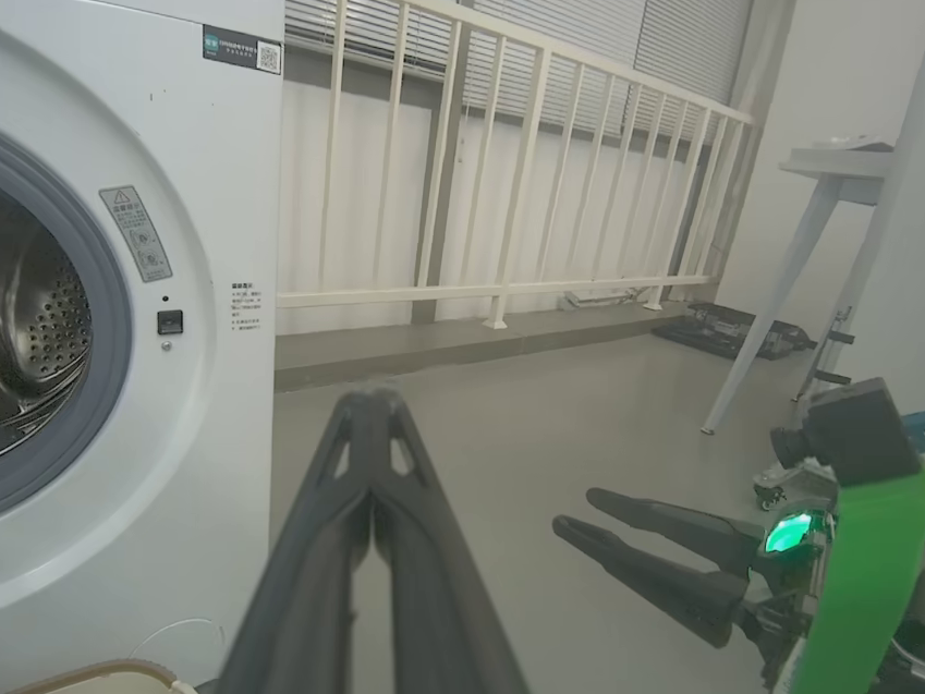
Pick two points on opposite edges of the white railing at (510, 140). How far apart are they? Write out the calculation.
True size ≈ 83.7 cm
Edge pixels: (494, 326), (521, 26)
Size in pixels = √((521 - 494)² + (326 - 26)²) = 301 px
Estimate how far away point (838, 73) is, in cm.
186.5
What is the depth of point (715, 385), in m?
1.587
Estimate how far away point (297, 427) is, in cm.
117.1
